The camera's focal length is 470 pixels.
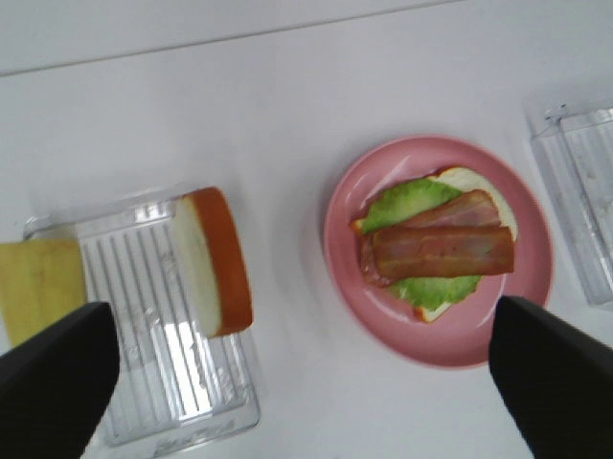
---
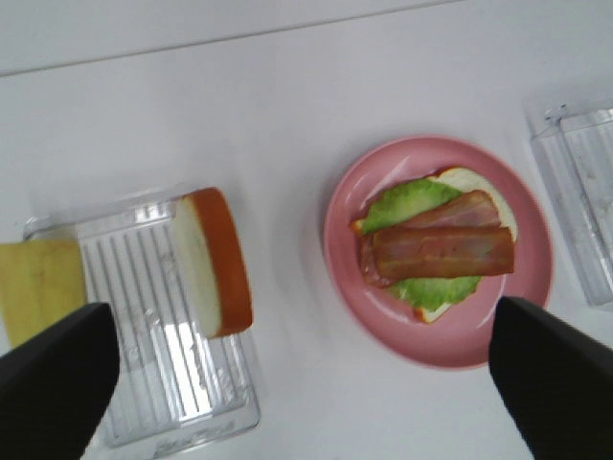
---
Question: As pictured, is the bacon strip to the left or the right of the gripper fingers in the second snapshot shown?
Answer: right

